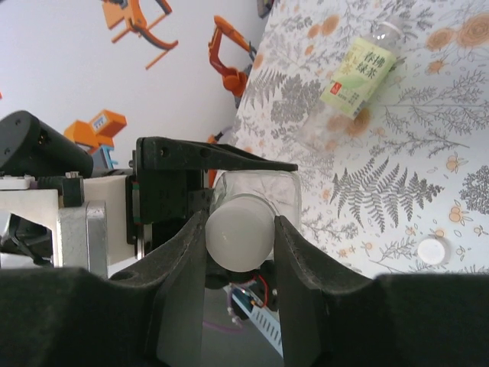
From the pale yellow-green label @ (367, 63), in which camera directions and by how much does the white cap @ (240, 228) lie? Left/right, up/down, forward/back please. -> 17.1 cm to the left, 18.6 cm down, 26.9 cm back
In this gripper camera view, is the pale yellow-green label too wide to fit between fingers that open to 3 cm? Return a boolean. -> true
